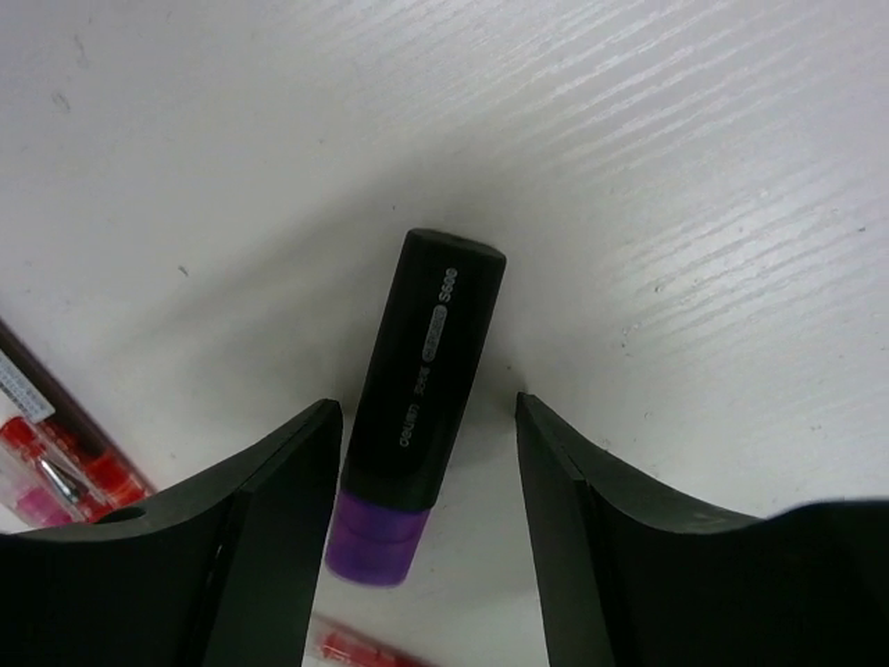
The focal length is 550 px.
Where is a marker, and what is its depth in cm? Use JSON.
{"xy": [424, 405], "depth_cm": 13.5}
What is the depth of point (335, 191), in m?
0.131
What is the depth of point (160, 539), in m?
0.059
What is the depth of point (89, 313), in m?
0.147
